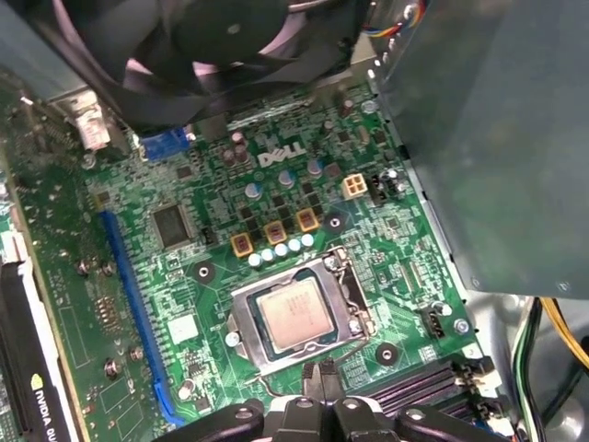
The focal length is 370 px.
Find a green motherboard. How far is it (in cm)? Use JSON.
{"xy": [190, 212], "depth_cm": 19.7}
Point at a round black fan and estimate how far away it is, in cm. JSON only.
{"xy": [168, 63], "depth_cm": 12.3}
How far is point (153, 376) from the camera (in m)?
0.174
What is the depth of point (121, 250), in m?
0.185
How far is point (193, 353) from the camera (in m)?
0.188
